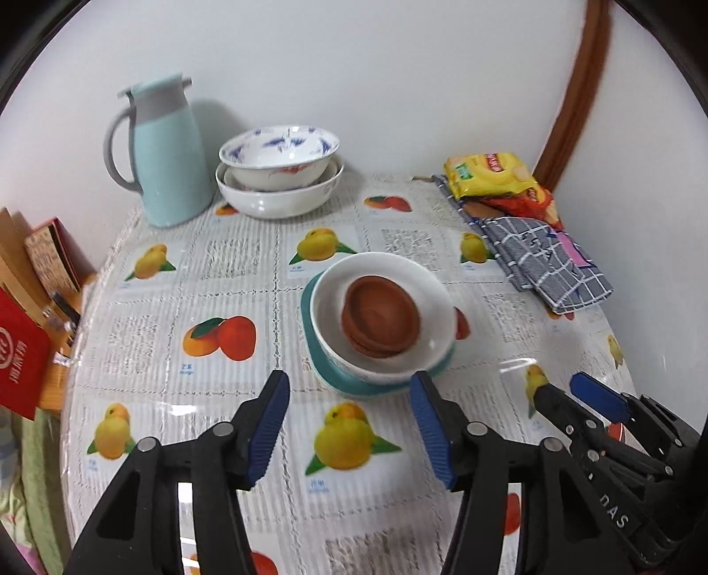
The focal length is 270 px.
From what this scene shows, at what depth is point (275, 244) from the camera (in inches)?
13.76

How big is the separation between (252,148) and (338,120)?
0.552 feet

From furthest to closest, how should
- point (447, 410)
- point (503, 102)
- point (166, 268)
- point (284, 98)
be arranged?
point (503, 102), point (284, 98), point (166, 268), point (447, 410)

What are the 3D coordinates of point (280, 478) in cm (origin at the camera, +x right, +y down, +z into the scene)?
(-5.9, 14.4, 19.2)

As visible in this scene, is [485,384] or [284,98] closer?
[485,384]

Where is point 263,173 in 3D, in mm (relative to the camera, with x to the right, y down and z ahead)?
(-110, -171, 303)

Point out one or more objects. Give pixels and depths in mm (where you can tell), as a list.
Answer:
- teal plate (354, 385): 214 mm
- blue-patterned bowl (279, 152): 408 mm
- light blue jug (171, 150): 270 mm
- red bag (22, 354)
- folded checked cloth (544, 261)
- larger white bowl (275, 199): 313 mm

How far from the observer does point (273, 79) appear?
0.324m

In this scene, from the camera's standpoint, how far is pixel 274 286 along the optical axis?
308mm

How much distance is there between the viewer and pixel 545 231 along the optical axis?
39.1 cm

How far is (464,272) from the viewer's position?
1.196ft

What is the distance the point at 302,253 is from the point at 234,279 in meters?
0.092

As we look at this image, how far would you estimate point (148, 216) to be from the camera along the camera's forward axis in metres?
0.339

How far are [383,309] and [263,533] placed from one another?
0.751 ft

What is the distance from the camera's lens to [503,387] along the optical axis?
265 mm

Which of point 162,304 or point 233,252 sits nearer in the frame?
point 162,304

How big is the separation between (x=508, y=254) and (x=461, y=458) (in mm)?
385

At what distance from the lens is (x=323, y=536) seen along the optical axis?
166 millimetres
